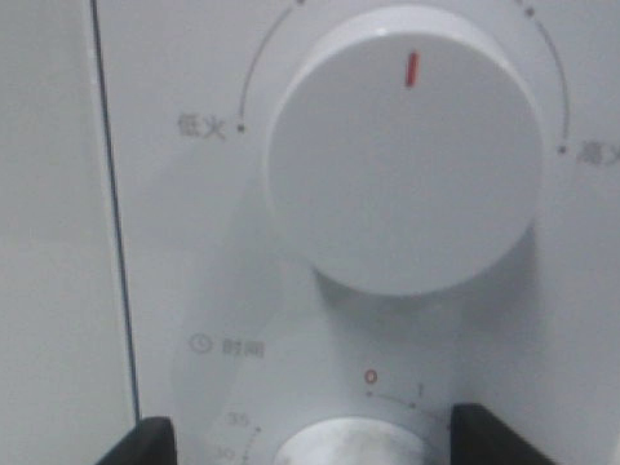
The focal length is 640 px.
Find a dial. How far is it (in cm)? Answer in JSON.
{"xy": [406, 145], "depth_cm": 8.1}
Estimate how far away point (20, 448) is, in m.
0.141
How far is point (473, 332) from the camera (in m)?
0.113
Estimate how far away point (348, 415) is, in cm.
12.5
